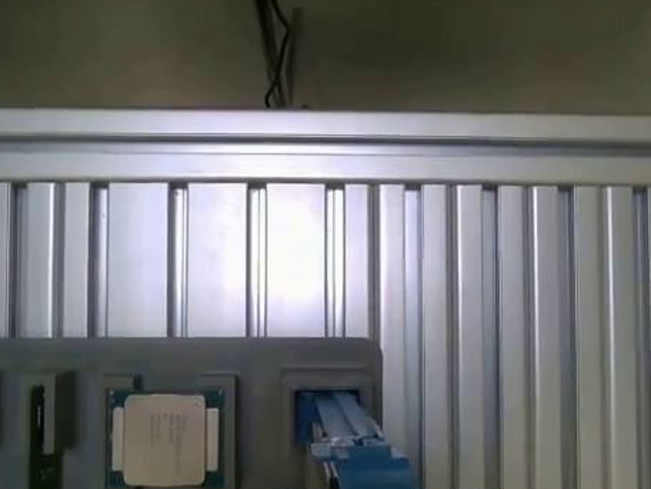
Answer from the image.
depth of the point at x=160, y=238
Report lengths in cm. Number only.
28.3

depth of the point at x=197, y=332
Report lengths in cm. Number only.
27.8

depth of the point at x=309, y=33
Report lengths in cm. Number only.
117.5

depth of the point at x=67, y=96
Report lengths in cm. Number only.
114.7

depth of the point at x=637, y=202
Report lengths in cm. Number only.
29.9

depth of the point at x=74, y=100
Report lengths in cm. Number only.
114.7

